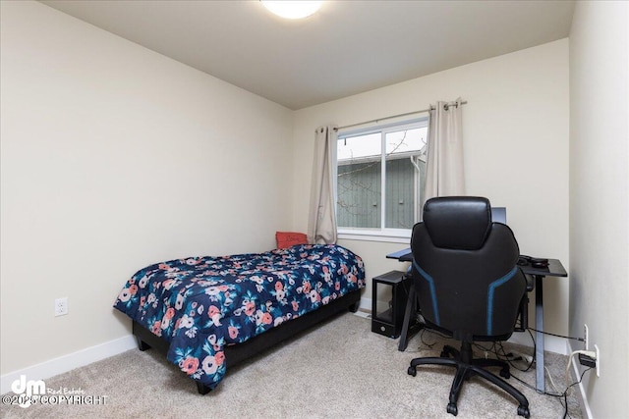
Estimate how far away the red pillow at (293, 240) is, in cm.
359.8
